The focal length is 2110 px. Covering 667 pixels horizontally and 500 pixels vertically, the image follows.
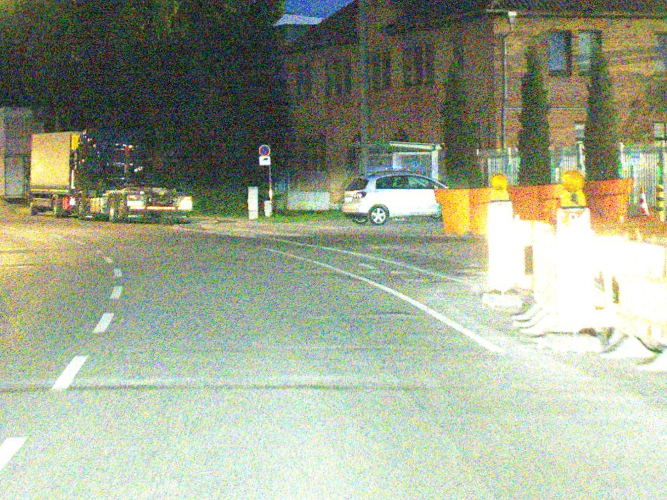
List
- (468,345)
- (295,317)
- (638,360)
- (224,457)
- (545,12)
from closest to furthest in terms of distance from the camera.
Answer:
(224,457) < (638,360) < (468,345) < (295,317) < (545,12)

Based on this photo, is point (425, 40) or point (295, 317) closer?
point (295, 317)

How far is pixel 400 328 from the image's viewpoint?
21.5 metres

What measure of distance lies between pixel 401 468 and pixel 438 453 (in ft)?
2.25

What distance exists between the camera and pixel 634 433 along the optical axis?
12.8 meters

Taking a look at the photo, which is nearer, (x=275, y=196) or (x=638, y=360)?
(x=638, y=360)

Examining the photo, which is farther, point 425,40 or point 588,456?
point 425,40

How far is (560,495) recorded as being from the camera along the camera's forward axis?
10.3 metres

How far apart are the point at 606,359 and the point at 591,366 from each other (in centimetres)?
87

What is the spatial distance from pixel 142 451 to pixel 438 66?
65252 mm

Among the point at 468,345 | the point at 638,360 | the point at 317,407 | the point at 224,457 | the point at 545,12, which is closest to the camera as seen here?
the point at 224,457

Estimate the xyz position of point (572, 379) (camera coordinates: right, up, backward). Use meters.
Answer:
(1.85, -1.00, -16.32)

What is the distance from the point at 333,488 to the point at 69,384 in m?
5.78

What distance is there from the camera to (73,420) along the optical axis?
13.2 meters

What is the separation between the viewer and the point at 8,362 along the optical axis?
17804mm

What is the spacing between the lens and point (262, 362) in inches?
685

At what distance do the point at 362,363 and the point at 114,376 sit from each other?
222 cm

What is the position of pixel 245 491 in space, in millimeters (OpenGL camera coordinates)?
(-435, -1181, -10418)

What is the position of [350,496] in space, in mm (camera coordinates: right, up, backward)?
(81, -1164, -10047)

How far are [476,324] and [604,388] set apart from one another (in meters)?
6.54

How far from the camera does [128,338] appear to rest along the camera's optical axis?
19.9 meters

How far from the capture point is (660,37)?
235 feet

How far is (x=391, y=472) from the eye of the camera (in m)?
10.9
